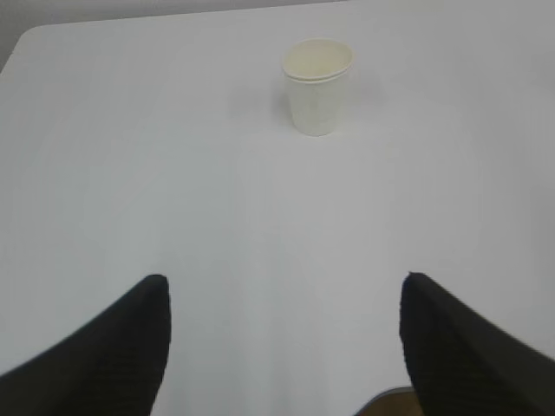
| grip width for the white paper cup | 6 cm. |
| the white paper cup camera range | 48 cm. |
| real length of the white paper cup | 10 cm. |
